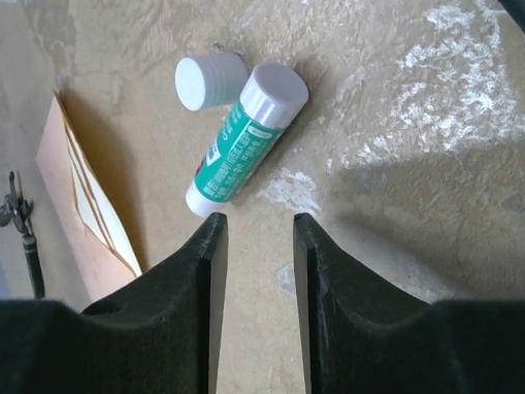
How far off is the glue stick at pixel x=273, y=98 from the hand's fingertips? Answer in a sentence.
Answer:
The gap is 5 cm.
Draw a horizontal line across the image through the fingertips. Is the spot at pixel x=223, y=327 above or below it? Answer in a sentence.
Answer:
The spot at pixel x=223, y=327 appears below the fingertips in the image.
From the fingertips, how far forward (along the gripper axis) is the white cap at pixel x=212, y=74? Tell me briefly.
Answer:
Close to 5 cm.
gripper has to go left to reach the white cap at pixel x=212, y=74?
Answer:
Yes.
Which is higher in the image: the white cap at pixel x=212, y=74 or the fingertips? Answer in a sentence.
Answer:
In the image, the white cap at pixel x=212, y=74 appears higher than the fingertips.
